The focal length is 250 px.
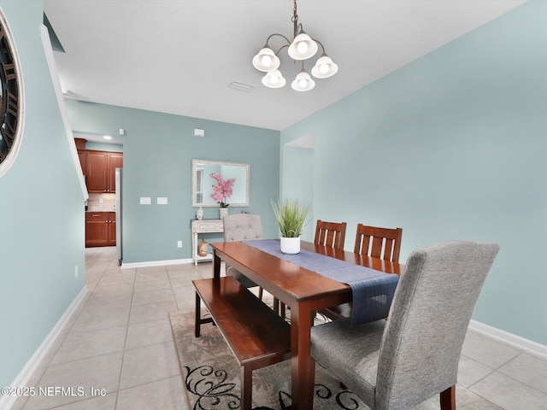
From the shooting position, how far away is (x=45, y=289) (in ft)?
6.22

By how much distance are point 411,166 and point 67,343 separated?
3.56 meters

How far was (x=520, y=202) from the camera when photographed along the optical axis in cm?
201

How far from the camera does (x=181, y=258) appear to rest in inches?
185

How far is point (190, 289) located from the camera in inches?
130

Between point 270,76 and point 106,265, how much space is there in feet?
14.1

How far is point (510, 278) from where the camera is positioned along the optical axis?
6.81 ft

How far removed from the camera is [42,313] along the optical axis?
72.0 inches

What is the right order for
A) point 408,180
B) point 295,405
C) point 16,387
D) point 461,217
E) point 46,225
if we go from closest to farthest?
point 295,405 → point 16,387 → point 46,225 → point 461,217 → point 408,180

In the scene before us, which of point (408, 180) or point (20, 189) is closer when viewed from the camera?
point (20, 189)

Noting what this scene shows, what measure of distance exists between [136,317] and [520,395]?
9.63 ft

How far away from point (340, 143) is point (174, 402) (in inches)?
139

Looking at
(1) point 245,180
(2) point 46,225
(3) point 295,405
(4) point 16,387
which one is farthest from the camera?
(1) point 245,180

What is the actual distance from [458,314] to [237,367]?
1375 millimetres

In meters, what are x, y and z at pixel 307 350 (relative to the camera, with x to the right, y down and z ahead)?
(0.15, 0.66, 1.15)

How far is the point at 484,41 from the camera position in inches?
87.6

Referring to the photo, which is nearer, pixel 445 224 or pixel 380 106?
pixel 445 224

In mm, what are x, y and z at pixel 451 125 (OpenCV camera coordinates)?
(1718, -770, 2449)

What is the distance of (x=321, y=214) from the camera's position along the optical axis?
4.19 m

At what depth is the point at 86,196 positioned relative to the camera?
122 inches

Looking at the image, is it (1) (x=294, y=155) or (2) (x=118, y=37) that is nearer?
(2) (x=118, y=37)

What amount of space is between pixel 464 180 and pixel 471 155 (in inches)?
8.9

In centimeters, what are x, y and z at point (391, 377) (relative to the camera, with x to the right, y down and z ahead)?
(40, 58, 86)
